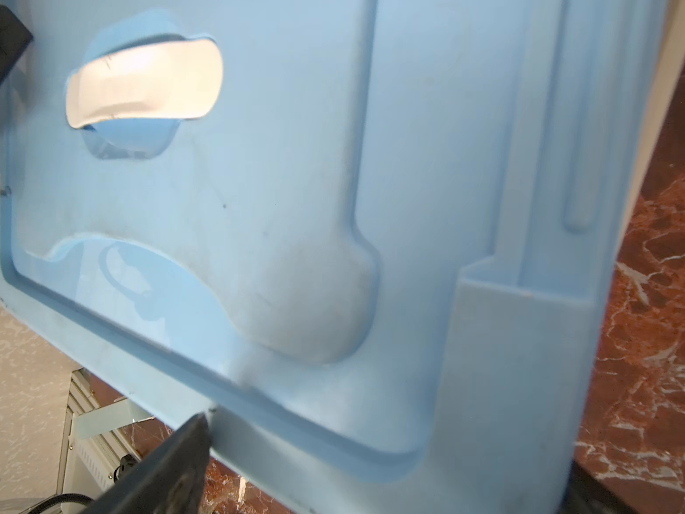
<question>What's the camera depth reading for the spot at column 623, row 276?
a) 18.9 cm b) 6.0 cm c) 33.5 cm d) 10.6 cm</question>
<answer>a</answer>
<question>what is distance of the spot at column 136, row 346 to the camera
a) 12.4 cm b) 32.5 cm c) 20.0 cm d) 7.6 cm</question>
<answer>a</answer>
<question>Which is closer to where the photo was taken from, the spot at column 216, row 271 or the spot at column 424, row 170?
a) the spot at column 216, row 271 b) the spot at column 424, row 170</question>
<answer>b</answer>
<question>So how far away from us is the spot at column 149, row 33 in this picture?
a) 12.1 cm b) 18.8 cm c) 29.1 cm</question>
<answer>a</answer>
<question>How far from the camera would you say the spot at column 266, row 89 is?
a) 21.9 cm b) 9.5 cm c) 14.4 cm d) 33.2 cm</question>
<answer>b</answer>
<question>Tell me the distance between the spot at column 136, row 346 and the spot at column 149, row 33.
a) 23.7 cm b) 11.8 cm</question>
<answer>b</answer>
<question>What distance is the spot at column 297, row 219 from the camera at?
a) 9.1 cm b) 6.0 cm</question>
<answer>a</answer>
